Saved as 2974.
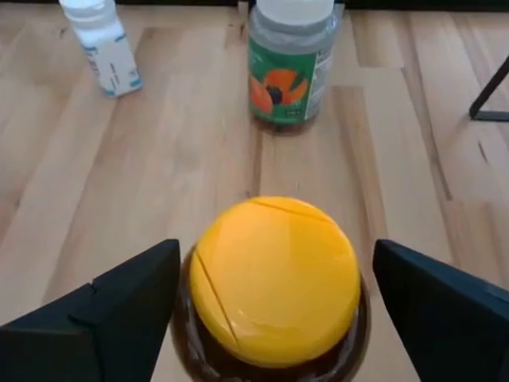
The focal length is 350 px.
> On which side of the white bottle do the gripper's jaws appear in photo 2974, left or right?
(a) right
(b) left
a
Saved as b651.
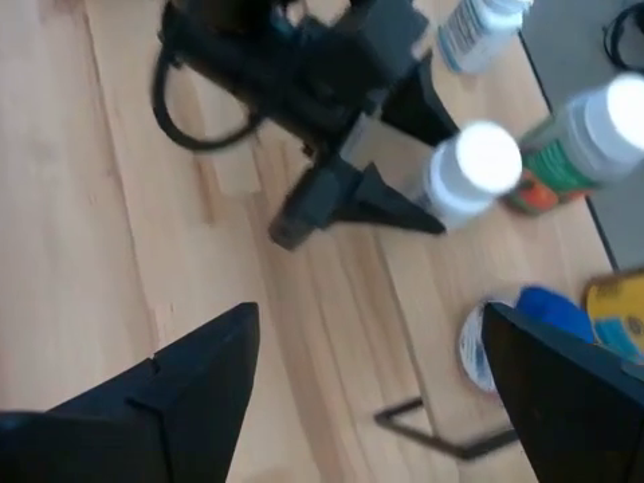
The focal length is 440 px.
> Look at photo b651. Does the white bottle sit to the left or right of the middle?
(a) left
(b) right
b
